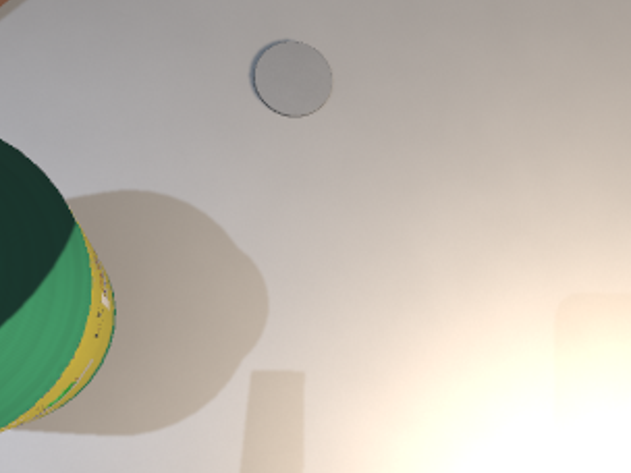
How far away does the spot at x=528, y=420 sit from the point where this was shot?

30.5 centimeters

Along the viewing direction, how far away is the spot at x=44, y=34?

30.1 centimeters

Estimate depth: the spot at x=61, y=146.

29.8 centimeters

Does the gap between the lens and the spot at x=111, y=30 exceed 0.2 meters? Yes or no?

Yes

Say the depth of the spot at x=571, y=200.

31.6 centimeters

